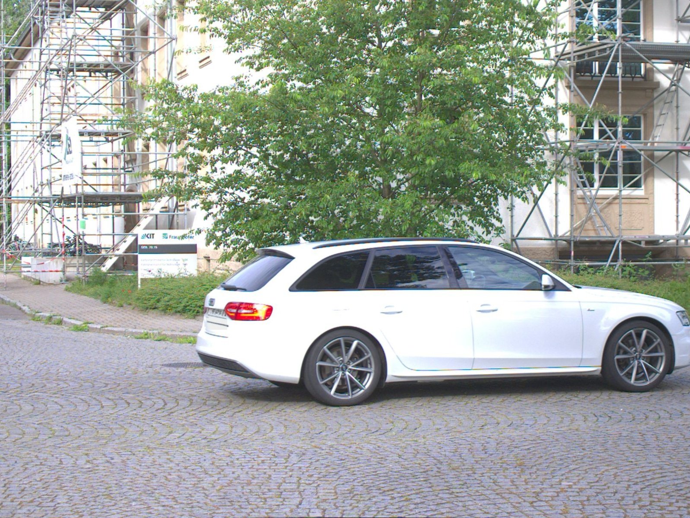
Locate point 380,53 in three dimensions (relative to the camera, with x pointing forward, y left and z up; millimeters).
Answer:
(27496, -657, 3798)

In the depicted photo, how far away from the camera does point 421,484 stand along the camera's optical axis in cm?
880

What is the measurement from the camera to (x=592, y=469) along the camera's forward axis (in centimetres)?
936

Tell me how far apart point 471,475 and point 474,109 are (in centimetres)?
1923

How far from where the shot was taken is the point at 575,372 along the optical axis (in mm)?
13162

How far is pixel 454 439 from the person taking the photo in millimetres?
10666

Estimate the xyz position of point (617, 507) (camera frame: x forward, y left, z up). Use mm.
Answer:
(8239, -1517, -1373)

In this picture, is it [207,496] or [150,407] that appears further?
[150,407]

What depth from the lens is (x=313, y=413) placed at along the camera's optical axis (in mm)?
12181

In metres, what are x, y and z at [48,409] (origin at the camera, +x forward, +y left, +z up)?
(12.38, 2.49, -1.25)

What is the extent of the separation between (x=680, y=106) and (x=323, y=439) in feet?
83.0

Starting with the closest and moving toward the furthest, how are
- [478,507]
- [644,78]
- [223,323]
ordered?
1. [478,507]
2. [223,323]
3. [644,78]

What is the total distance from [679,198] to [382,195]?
10.9 m

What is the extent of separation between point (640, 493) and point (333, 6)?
2035 centimetres

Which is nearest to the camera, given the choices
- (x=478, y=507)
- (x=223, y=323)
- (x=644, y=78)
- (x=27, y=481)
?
(x=478, y=507)

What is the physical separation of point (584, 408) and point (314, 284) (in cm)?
251

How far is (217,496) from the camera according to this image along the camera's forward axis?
845cm

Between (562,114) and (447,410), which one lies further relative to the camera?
(562,114)

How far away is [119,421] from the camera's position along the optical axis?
11.7 meters

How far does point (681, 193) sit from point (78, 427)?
25.0 meters

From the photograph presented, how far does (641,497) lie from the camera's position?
8.43 meters

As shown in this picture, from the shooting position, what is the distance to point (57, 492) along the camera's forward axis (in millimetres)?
8463

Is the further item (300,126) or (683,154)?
(683,154)
